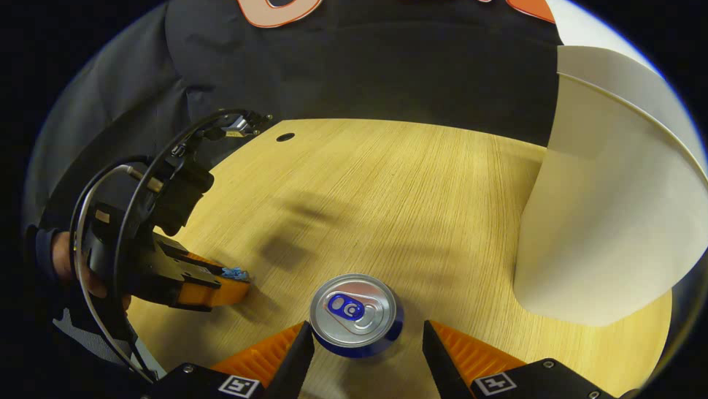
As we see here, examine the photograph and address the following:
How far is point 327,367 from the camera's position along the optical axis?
0.165 meters

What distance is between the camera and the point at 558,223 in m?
0.124

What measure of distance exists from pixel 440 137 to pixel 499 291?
1.231ft

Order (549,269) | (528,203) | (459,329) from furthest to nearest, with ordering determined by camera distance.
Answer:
(528,203), (459,329), (549,269)

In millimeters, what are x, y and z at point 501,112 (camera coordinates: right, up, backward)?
(308, 224, -396)

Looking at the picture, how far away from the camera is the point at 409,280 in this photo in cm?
22.9

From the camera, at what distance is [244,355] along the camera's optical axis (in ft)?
0.284

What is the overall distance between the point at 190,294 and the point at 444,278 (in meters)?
0.251

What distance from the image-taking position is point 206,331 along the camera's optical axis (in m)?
0.204

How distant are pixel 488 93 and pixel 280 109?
57.1 cm

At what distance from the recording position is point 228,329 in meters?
0.206

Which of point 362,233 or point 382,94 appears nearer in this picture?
point 362,233

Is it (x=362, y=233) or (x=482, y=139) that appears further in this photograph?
(x=482, y=139)

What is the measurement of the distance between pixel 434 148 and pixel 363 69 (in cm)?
27.0

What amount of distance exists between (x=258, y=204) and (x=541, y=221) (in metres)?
0.401

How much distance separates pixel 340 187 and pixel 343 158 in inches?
3.87

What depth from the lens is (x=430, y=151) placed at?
1.380 feet

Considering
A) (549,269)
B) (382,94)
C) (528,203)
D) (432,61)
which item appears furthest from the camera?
(382,94)

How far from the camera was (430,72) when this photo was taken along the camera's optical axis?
0.410m

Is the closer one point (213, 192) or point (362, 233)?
point (362, 233)

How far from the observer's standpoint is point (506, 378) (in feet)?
0.164

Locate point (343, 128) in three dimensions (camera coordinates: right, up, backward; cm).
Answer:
(-2.7, 20.2, -56.1)

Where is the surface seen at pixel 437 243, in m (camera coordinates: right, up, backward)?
(0.099, -0.058, -0.260)
